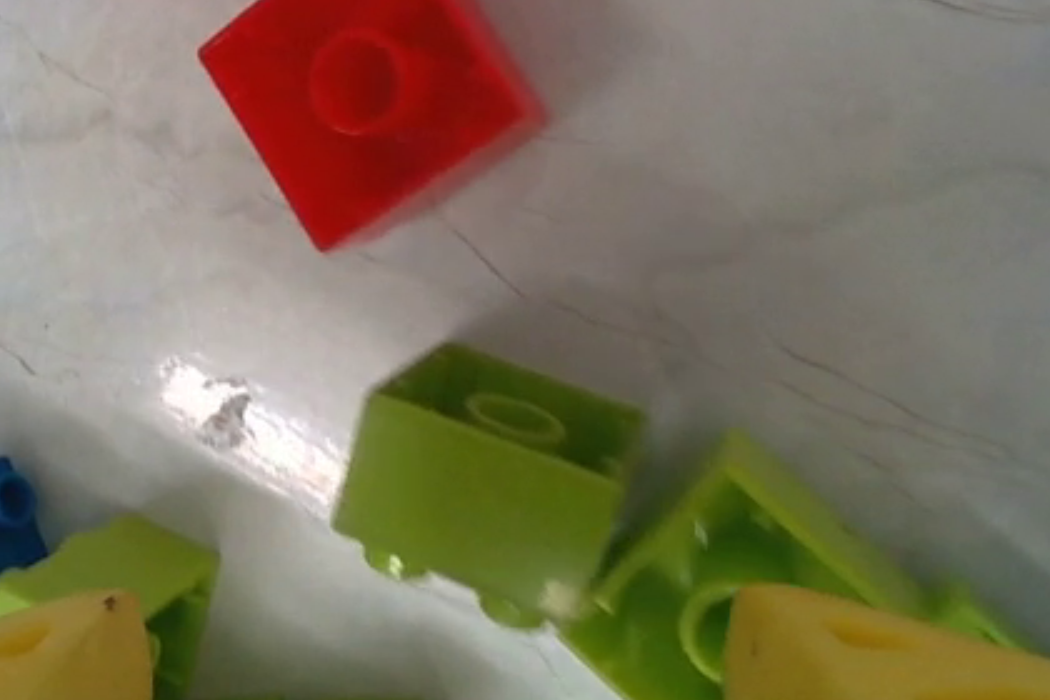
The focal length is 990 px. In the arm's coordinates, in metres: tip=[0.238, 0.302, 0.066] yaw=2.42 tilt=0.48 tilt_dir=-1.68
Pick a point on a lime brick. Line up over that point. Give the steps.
Lime brick: at (491, 473)
Where the gripper would land: (488, 557)
Error right in the image ~ 0.001 m
Error up in the image ~ 0.010 m
Image right, in the arm's axes = (cos(yaw), sin(yaw)) = (cos(2.42), sin(2.42)) = (-0.751, 0.661)
Image up, in the arm's axes = (-sin(yaw), cos(yaw)) = (-0.661, -0.751)
Move = error right * image right + error up * image up = 0.001 * (-0.751, 0.661) + 0.010 * (-0.661, -0.751) = (-0.007, -0.007) m
Goal = tip + move = (0.238, 0.302) + (-0.007, -0.007) = (0.231, 0.295) m
Distance to move = sqrt((-0.007)**2 + (-0.007)**2) = 0.010 m
Already lined up (within 0.02 m)? 0.010 < 0.02, so yes
